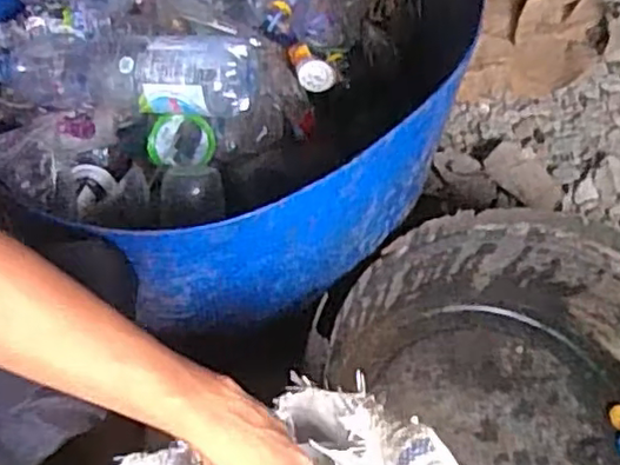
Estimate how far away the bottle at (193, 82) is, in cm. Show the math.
Opposite edges: (110, 76), (256, 76)
Real size ≈ 15.8 cm
Size in pixels = 256 − 110 = 146 px
Focal length ≈ 730 px
Depth = focal length × real size / size in pixels = 730 × 15.8 / 146 = 79.0 cm
